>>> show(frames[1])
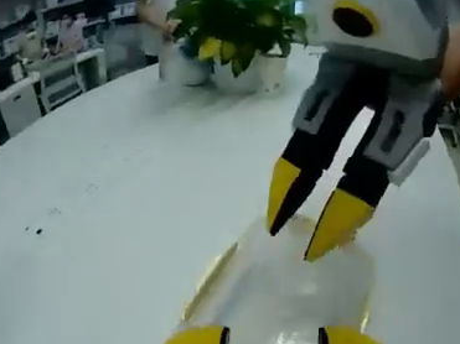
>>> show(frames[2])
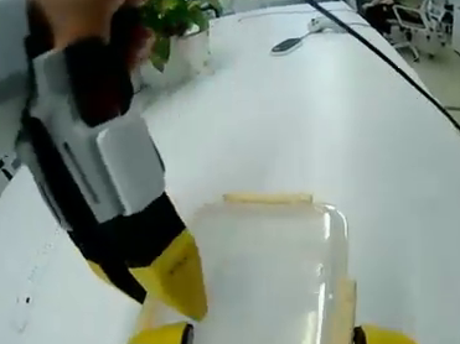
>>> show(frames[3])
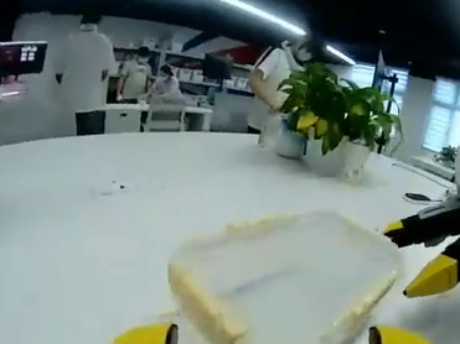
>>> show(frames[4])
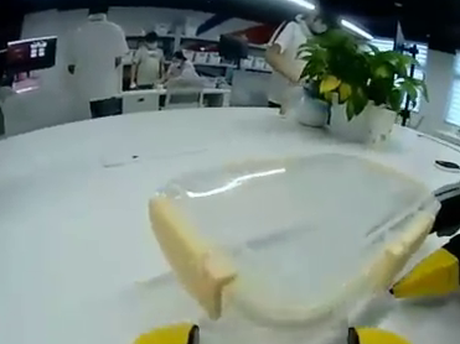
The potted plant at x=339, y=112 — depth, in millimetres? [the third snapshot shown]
656 millimetres
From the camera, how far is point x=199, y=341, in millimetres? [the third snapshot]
158 millimetres
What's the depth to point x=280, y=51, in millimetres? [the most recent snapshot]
1553 millimetres
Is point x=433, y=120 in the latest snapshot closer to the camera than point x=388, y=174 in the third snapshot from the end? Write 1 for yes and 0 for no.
0
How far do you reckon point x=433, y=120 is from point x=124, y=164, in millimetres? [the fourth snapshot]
5857 millimetres
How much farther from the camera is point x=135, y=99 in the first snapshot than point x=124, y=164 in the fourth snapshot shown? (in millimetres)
330 millimetres
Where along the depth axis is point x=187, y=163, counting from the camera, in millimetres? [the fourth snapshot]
406 millimetres
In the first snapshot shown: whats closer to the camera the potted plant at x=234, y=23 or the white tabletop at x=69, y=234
The white tabletop
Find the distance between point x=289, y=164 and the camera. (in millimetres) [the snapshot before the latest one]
776 millimetres
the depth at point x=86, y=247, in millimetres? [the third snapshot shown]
254 millimetres
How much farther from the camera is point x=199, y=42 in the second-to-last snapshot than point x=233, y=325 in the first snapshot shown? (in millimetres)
5239 millimetres
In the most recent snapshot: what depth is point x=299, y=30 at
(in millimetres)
1560 millimetres
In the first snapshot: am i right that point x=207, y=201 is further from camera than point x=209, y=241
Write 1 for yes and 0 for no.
1
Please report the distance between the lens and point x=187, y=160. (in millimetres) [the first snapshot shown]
428 millimetres
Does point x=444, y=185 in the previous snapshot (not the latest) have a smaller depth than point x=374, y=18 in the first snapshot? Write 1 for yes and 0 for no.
0
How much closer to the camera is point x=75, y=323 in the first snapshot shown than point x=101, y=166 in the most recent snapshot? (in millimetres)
182 millimetres
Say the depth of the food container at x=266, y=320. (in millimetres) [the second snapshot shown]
174 millimetres
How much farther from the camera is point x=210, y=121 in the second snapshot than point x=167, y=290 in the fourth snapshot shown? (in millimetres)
271 millimetres
